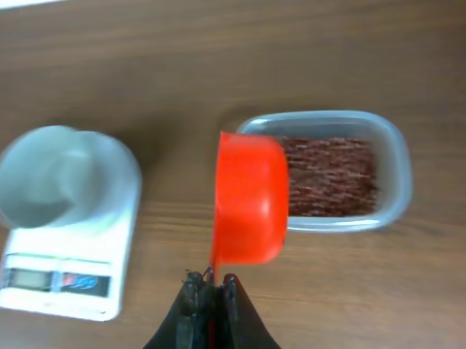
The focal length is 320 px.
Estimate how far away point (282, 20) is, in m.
0.47
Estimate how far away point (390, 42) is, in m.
0.42
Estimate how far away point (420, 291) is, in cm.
31.1
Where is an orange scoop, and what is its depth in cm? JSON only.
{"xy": [251, 164], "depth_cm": 10.1}
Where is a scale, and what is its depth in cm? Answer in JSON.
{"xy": [63, 263], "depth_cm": 36.8}
